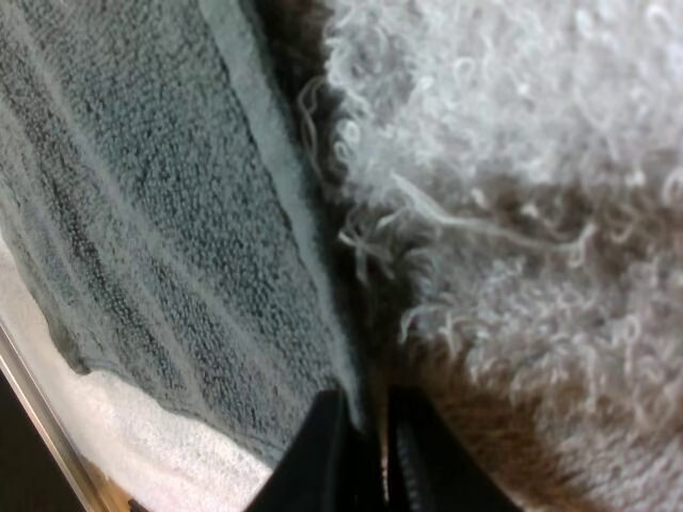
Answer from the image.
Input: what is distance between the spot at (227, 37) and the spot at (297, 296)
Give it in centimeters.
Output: 5 cm.
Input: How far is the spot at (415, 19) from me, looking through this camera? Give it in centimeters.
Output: 7 cm.
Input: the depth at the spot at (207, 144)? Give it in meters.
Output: 0.12 m.
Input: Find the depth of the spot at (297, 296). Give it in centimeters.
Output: 12 cm.
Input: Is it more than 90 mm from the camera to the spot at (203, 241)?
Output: Yes.
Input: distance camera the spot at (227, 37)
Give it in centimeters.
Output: 10 cm.
